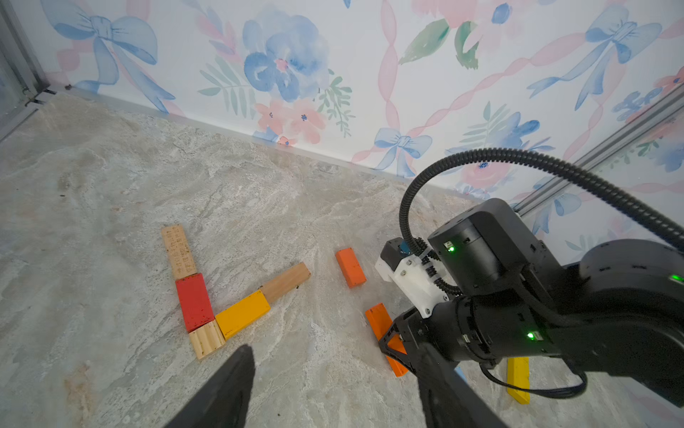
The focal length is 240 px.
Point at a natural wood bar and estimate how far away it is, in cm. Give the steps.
Position in the image: (179, 250)
Endpoints: (171, 225), (186, 277)
Apparent size = √((186 - 171)² + (277 - 225)²) = 54 px
Real size ≈ 7.2 cm
Depth = focal length × real size / apparent size = 240 × 7.2 / 54 = 32.0 cm
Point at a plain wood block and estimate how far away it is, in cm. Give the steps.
Position in the image: (284, 276)
Endpoints: (264, 296), (307, 267)
Apparent size = √((307 - 264)² + (296 - 267)²) = 52 px
Real size ≈ 7.1 cm
Depth = focal length × real size / apparent size = 240 × 7.1 / 52 = 32.8 cm
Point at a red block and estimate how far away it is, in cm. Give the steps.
Position in the image: (193, 302)
Endpoints: (187, 277), (201, 326)
Apparent size = √((201 - 187)² + (326 - 277)²) = 51 px
Real size ≈ 5.9 cm
Depth = focal length × real size / apparent size = 240 × 5.9 / 51 = 27.8 cm
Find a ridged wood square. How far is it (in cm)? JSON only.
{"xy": [207, 339], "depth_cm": 27.1}
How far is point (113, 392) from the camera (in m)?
0.232
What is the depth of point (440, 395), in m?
0.074
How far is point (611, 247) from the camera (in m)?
0.182
